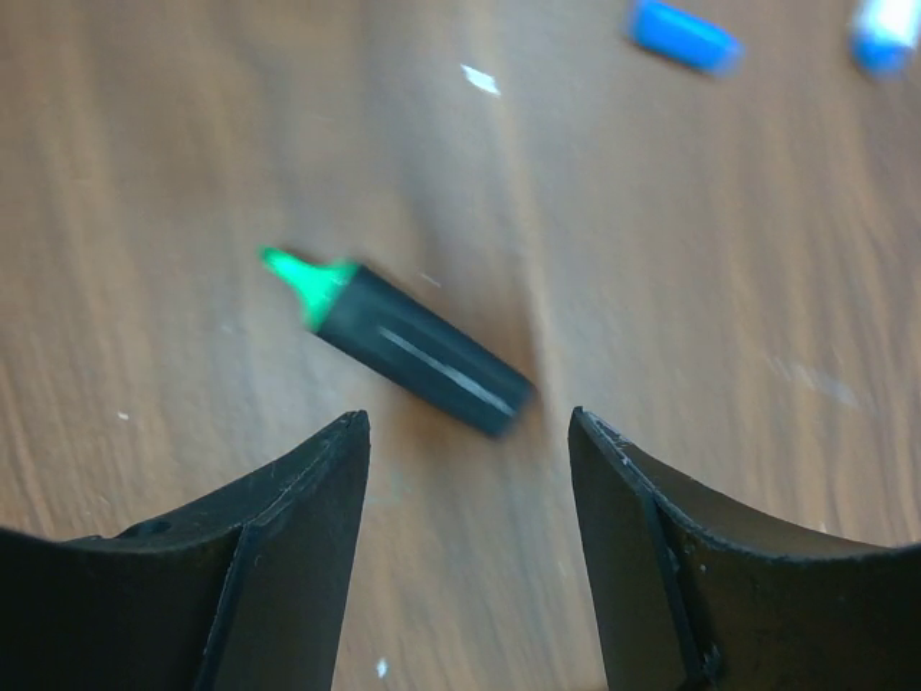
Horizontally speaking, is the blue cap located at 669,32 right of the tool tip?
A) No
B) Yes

B

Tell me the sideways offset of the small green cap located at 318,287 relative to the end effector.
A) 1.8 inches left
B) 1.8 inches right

A

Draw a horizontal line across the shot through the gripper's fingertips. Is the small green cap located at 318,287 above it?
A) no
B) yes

B

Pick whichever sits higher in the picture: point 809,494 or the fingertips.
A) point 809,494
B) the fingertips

B

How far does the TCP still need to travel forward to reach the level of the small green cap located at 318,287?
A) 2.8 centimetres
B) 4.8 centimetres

B

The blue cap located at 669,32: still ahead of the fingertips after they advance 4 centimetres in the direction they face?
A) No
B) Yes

B

